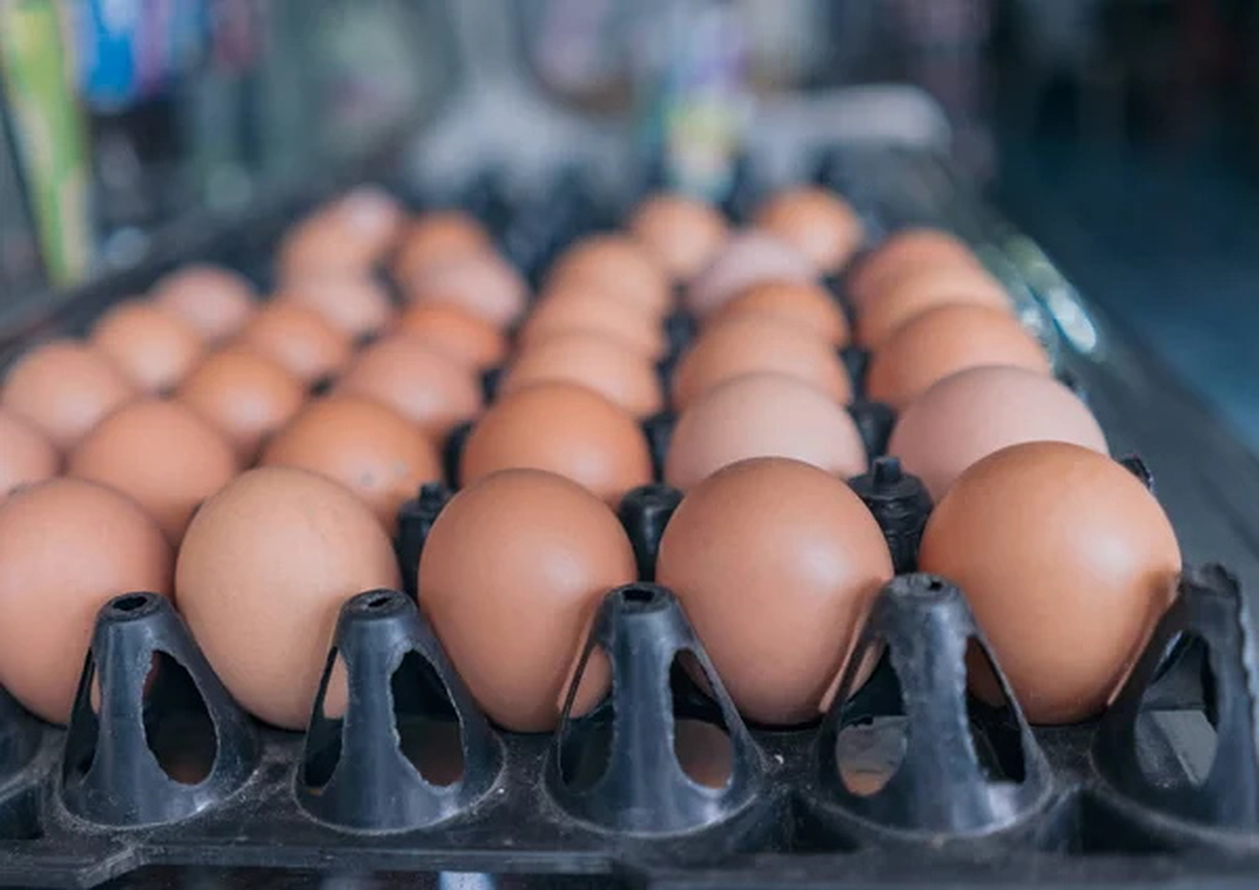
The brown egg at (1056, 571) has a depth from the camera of 0.352 m.
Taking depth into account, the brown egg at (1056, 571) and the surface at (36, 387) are 0.245 m apart.
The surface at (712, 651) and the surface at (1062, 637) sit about 0.061 m from each other.
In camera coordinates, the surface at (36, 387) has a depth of 0.474 m.
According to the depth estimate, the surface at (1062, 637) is 0.353 m from the camera.
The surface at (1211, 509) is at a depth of 0.456 m.
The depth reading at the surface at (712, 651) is 0.361 m.
